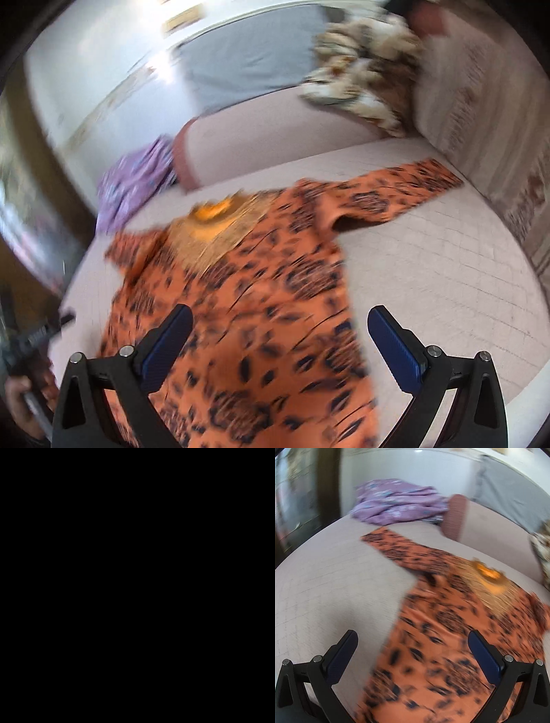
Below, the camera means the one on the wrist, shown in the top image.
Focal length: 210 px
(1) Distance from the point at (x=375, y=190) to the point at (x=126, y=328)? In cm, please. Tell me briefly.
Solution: Close to 54.1 centimeters.
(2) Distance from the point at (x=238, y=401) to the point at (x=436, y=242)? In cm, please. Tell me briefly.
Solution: Close to 36.1 centimeters.
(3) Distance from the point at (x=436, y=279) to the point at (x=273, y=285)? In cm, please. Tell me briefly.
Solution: Close to 23.7 centimeters.
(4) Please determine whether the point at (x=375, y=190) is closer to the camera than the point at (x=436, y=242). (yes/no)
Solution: No
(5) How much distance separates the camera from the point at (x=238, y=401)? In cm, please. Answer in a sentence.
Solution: The point at (x=238, y=401) sits about 18.3 centimeters away.
